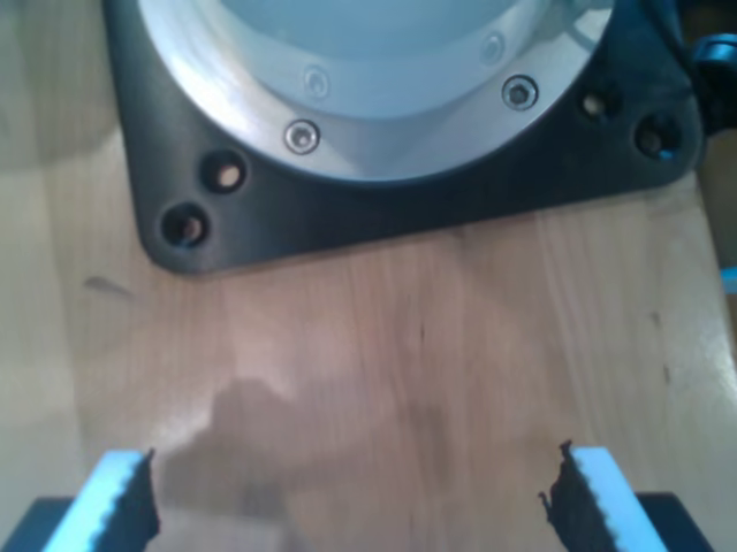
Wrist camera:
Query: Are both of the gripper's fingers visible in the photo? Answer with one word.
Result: Yes
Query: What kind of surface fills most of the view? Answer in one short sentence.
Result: It is a light-coloured wooden surface.
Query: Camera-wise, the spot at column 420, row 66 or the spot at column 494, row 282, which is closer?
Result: The spot at column 420, row 66.
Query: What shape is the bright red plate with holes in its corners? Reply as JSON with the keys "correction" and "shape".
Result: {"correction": "The plate is black, not bright red.", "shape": "It has straight edges and rounded corners, as far as can be seen."}
